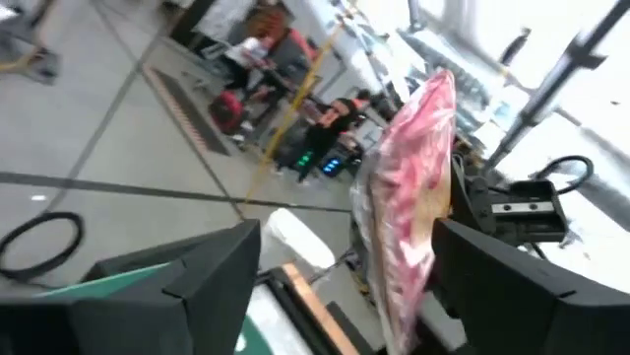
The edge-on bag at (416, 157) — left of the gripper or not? No.
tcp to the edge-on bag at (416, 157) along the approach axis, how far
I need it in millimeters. 66mm ahead.
